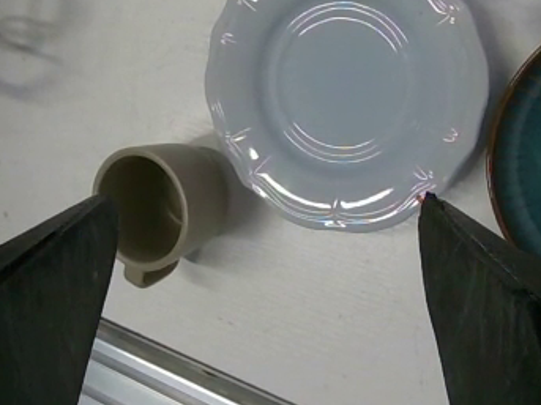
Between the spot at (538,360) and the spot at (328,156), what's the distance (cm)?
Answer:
25 cm
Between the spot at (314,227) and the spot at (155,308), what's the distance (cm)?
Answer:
14 cm
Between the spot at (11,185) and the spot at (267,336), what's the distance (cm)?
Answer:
23 cm
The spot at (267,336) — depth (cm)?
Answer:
38 cm
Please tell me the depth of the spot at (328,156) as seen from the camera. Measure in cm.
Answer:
32 cm
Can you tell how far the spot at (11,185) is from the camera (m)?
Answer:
0.46 m
